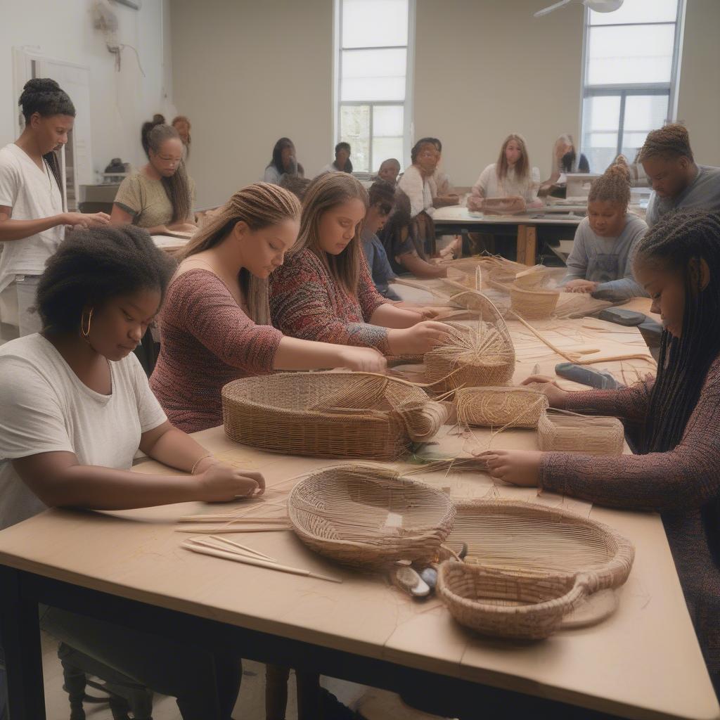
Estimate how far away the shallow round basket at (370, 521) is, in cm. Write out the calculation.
Opposite edges: (287, 515), (454, 515)
True size ≈ 28.1 cm
Apparent size = 454 - 287 = 167 px
Focal length ≈ 800 px
Distance = focal length · true size / apparent size = 800 · 28.1 / 167 = 134.6 cm
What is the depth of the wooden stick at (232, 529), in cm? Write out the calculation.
Opposite edges: (176, 531), (290, 527)
True size ≈ 18.8 cm
Apparent size = √((290 - 176)² + (531 - 527)²) = 114 px
Distance = focal length · true size / apparent size = 800 · 18.8 / 114 = 131.9 cm
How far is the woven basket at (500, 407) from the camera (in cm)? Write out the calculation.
Opposite edges: (453, 407), (546, 407)
True size ≈ 22.4 cm
Apparent size = 546 - 453 = 93 px
Distance = focal length · true size / apparent size = 800 · 22.4 / 93 = 192.7 cm
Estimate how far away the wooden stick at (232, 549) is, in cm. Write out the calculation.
Opposite edges: (188, 538), (274, 559)
True size ≈ 13.8 cm
Apparent size = √((274 - 188)² + (559 - 538)²) = 89 px
Distance = focal length · true size / apparent size = 800 · 13.8 / 89 = 124.0 cm
